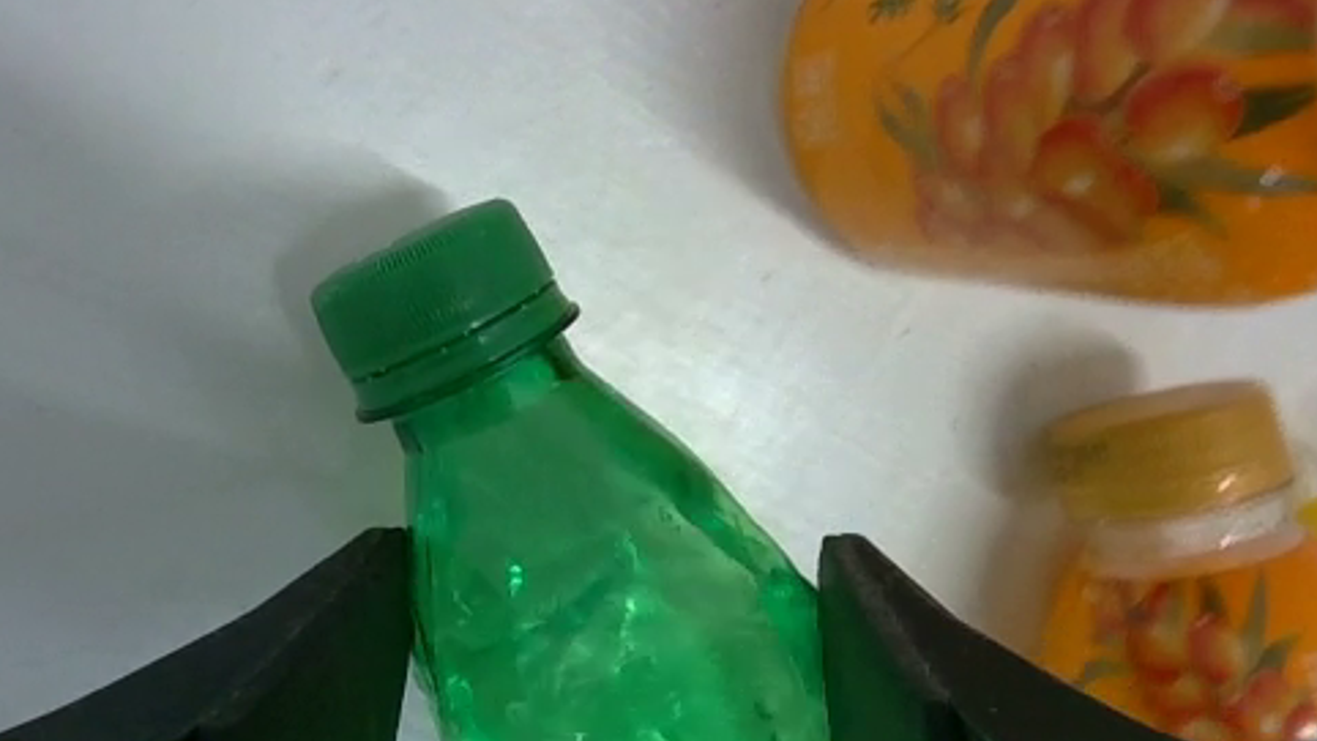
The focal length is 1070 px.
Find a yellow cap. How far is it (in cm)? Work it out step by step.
Position in the image: (1179, 452)
Endpoints: (1051, 475), (1283, 433)
Span in the image = sqrt((1283 - 1051)^2 + (475 - 433)^2) = 236 px
Physical span: about 4.1 cm
Depth = focal length * physical span / span in the image = 1070 * 4.1 / 236 = 18.6 cm
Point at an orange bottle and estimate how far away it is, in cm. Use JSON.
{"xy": [1159, 58], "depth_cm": 11.2}
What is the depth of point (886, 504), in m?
0.203
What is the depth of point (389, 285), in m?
0.135
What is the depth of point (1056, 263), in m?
0.139
